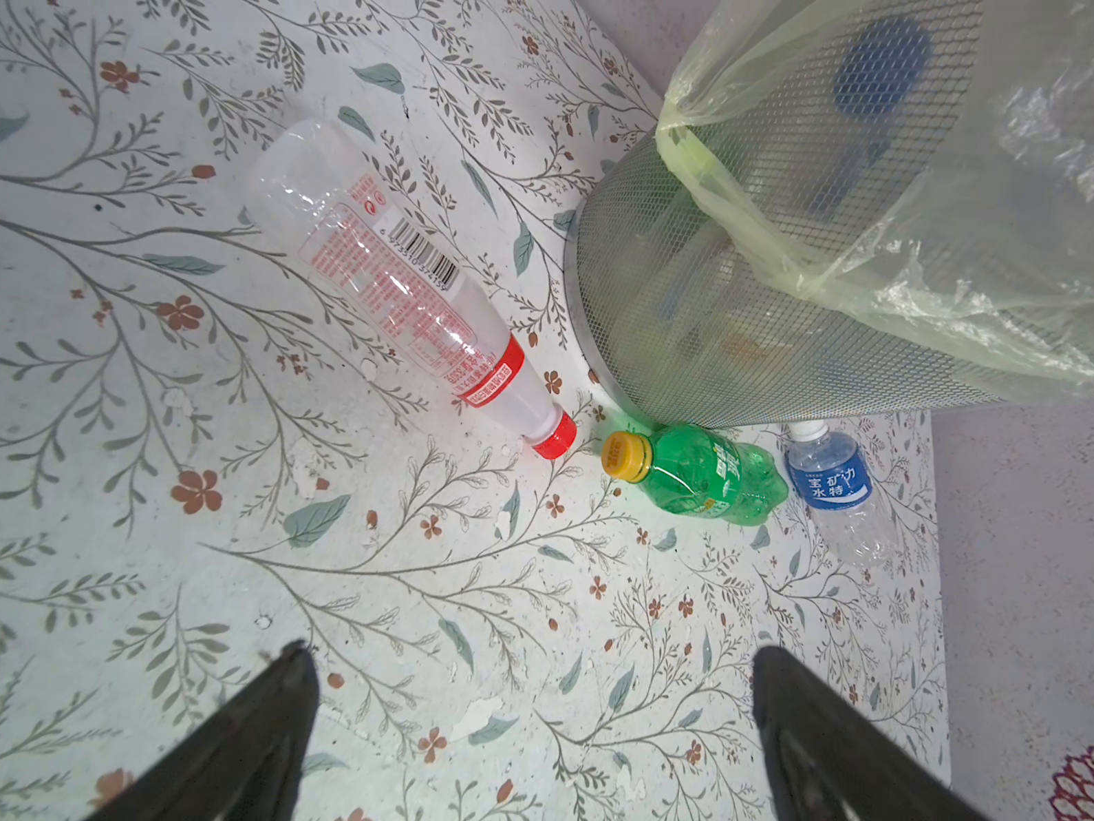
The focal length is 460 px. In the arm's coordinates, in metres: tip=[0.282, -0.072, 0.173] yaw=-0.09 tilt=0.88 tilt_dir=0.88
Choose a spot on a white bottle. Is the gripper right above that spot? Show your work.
White bottle: at (315, 199)
Spot straight below the gripper: (358, 583)
Offset right in the image ≈ -0.042 m
Offset up in the image ≈ 0.150 m
Image right, in the arm's axes = (cos(yaw), sin(yaw)) = (cos(-0.09), sin(-0.09)) = (0.996, -0.090)
Image up, in the arm's axes = (-sin(yaw), cos(yaw)) = (0.090, 0.996)
Move = offset right × image right + offset up × image up = -0.042 × (0.996, -0.090) + 0.150 × (0.090, 0.996) = (-0.028, 0.153) m
New position = tip + move = (0.282, -0.072) + (-0.028, 0.153) = (0.254, 0.081) m
Length of the move = √((-0.028)² + 0.153²) = 0.156 m
Lined up (within 0.02 m)? 0.156 ≥ 0.02, so no
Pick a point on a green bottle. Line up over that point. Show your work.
Green bottle: at (705, 474)
Spot straight below the gripper: (358, 583)
Offset right in the image ≈ 0.206 m
Offset up in the image ≈ 0.055 m
Image right, in the arm's axes = (cos(yaw), sin(yaw)) = (cos(-0.09), sin(-0.09)) = (0.996, -0.090)
Image up, in the arm's axes = (-sin(yaw), cos(yaw)) = (0.090, 0.996)
Move = offset right × image right + offset up × image up = 0.206 × (0.996, -0.090) + 0.055 × (0.090, 0.996) = (0.210, 0.036) m
New position = tip + move = (0.282, -0.072) + (0.210, 0.036) = (0.492, -0.036) m
Length of the move = √(0.210² + 0.036²) = 0.213 m
Lined up to begin with (within 0.02 m)? 0.213 ≥ 0.02, so no
